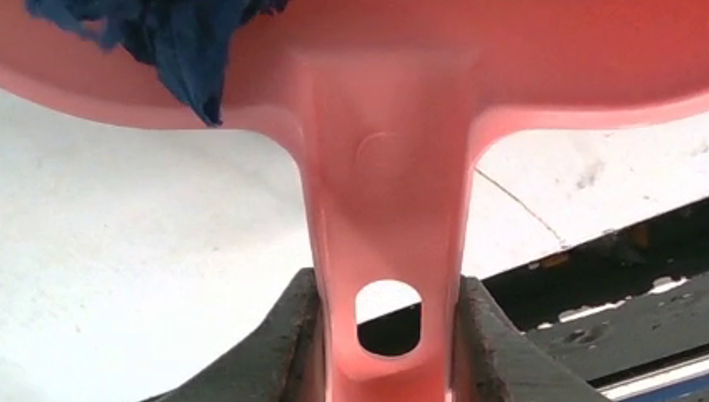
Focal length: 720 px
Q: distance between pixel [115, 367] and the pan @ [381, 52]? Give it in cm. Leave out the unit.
15.4
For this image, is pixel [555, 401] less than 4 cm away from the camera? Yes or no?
no
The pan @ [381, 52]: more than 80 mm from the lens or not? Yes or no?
yes
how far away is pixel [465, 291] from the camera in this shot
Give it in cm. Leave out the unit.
12.9
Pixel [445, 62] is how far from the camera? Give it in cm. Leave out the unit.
10.9
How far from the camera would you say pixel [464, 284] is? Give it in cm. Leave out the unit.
13.4
